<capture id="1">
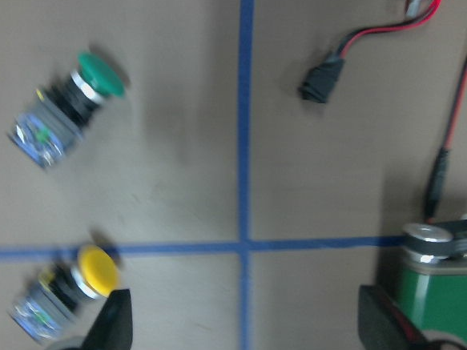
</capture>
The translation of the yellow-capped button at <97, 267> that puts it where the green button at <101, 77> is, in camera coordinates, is 1.3 cm to the right, 13.7 cm up and 3.2 cm back.
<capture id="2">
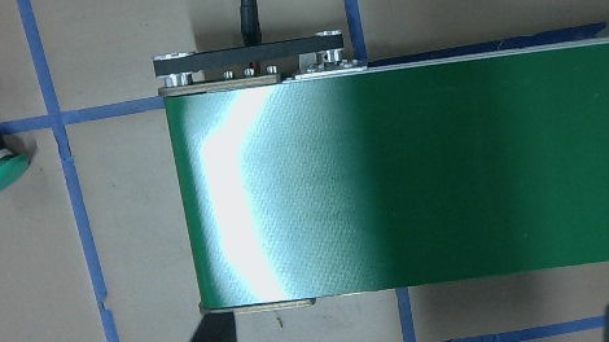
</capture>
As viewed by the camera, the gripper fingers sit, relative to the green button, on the right.
